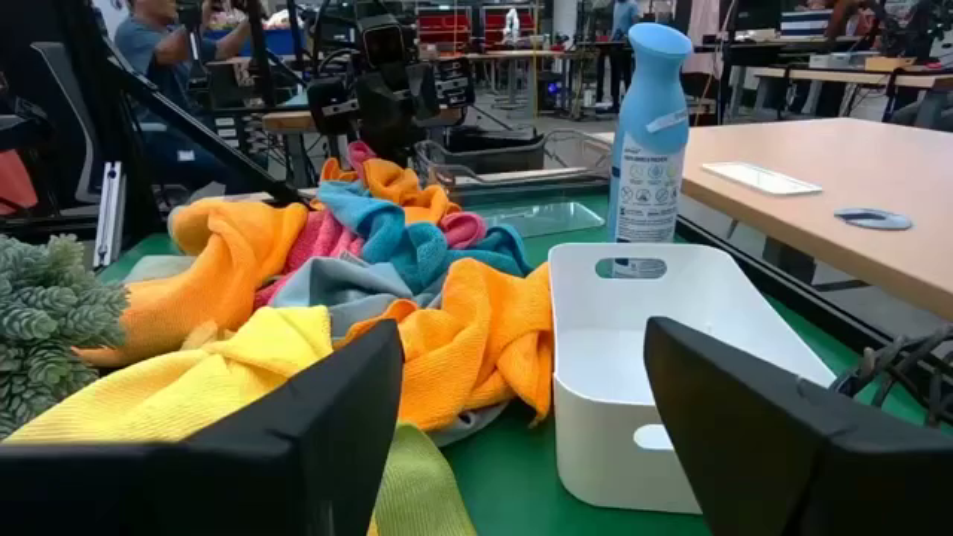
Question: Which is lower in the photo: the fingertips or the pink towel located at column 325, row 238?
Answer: the fingertips

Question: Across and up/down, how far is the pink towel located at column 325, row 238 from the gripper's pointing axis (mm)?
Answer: left 165 millimetres and down 92 millimetres

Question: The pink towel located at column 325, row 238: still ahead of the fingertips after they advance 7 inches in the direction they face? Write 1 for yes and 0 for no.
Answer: 1

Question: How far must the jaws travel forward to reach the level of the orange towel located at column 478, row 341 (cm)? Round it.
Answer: 18 centimetres

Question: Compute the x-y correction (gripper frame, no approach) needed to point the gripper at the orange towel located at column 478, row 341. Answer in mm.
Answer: left 9 millimetres and down 98 millimetres

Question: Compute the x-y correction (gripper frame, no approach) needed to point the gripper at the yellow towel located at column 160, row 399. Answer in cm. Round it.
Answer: left 15 centimetres and down 7 centimetres

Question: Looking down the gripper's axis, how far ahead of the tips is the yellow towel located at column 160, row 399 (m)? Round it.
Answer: 0.08 metres

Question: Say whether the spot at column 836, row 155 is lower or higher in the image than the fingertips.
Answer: higher

